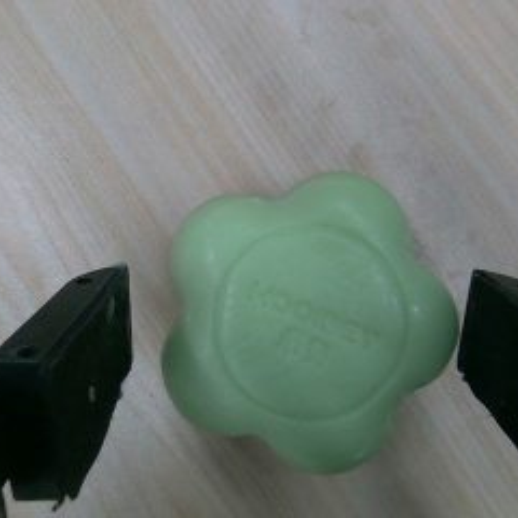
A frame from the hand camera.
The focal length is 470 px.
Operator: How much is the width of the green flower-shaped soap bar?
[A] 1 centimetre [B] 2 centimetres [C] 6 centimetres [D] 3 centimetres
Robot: [C]
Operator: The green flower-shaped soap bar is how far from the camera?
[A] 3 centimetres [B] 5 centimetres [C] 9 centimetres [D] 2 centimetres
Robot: [C]
